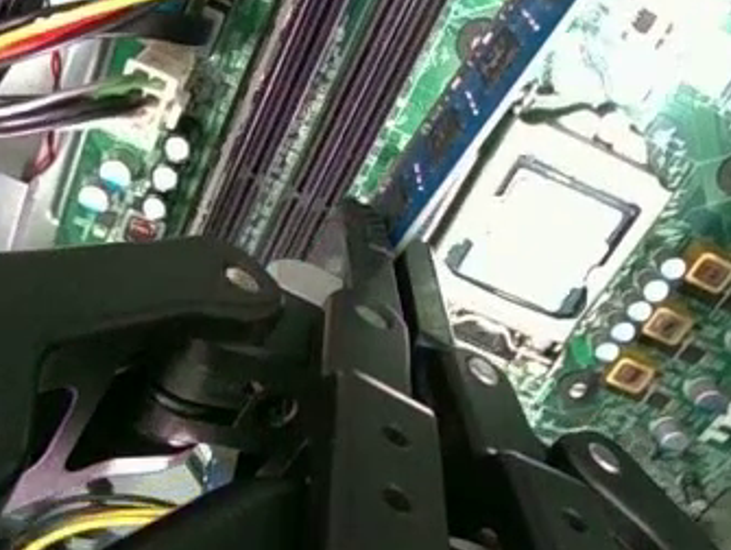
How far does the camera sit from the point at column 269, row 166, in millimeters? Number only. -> 220
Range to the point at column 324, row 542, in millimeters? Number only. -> 75
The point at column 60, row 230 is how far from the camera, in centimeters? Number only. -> 23.6
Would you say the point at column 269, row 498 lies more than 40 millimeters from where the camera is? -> yes
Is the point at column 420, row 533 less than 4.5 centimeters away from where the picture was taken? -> no
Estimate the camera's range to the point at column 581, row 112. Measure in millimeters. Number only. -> 216
